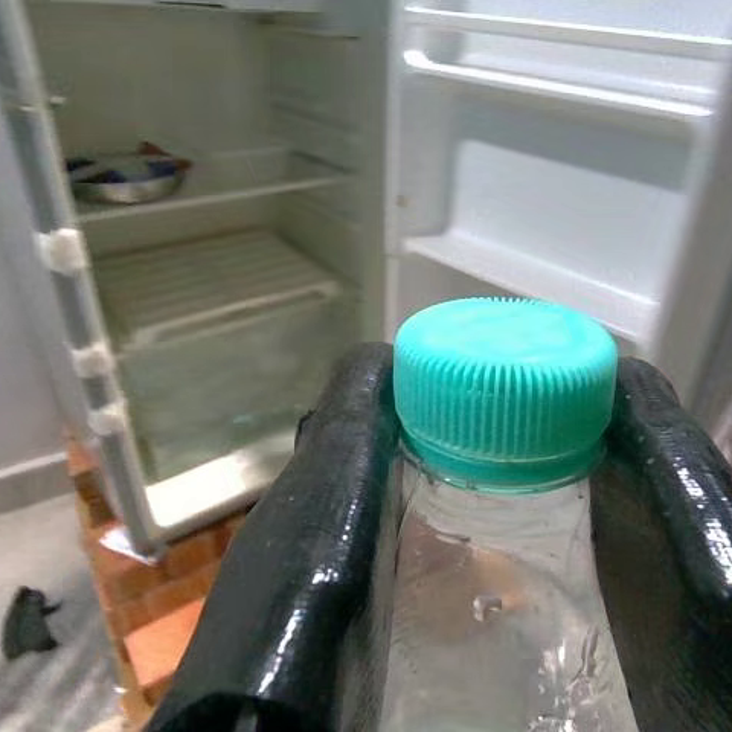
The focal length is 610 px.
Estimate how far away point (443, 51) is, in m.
0.595
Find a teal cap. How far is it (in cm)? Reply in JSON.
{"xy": [504, 380], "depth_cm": 7.1}
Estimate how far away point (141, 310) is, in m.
0.807
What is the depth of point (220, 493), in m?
0.874
